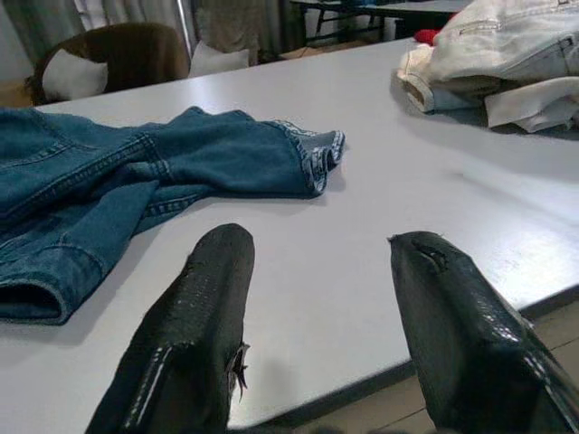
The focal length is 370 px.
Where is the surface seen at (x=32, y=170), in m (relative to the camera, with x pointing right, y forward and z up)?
(-0.235, 0.332, 0.044)

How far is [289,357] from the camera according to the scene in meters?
0.180

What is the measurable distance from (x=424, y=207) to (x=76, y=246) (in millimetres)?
238

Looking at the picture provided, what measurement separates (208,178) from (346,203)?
11.7 cm

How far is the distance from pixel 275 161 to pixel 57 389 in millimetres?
212

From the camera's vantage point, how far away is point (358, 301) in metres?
0.204

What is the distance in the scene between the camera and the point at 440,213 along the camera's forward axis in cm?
26.5

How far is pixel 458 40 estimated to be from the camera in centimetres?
39.7

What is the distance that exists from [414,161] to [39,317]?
30.8 centimetres

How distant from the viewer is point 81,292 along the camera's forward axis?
21.4cm

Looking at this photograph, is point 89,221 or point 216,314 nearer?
point 216,314

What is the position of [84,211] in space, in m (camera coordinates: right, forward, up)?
(-0.170, 0.302, 0.006)

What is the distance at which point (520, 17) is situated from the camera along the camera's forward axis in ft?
1.193

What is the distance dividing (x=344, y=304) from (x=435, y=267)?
0.437ft

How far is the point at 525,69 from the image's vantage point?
1.122ft

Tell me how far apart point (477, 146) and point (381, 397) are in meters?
0.277

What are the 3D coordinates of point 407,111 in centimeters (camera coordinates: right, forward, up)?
(14.4, 44.9, 13.1)

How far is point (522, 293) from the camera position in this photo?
19.6 cm

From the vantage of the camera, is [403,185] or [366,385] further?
[403,185]

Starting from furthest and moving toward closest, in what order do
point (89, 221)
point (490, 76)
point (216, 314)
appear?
point (490, 76), point (89, 221), point (216, 314)

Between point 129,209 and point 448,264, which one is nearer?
point 448,264

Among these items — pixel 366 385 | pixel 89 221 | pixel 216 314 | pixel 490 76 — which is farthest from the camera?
pixel 490 76

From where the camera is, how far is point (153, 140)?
1.087 feet
